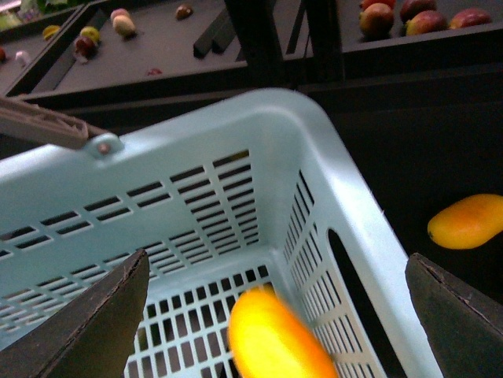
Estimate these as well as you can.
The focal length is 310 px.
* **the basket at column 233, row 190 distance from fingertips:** 0.146 metres
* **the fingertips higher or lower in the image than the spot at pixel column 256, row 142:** lower
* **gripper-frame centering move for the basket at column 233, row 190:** left: 0.023 metres and down: 0.051 metres
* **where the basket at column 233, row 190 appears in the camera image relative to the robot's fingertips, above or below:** above
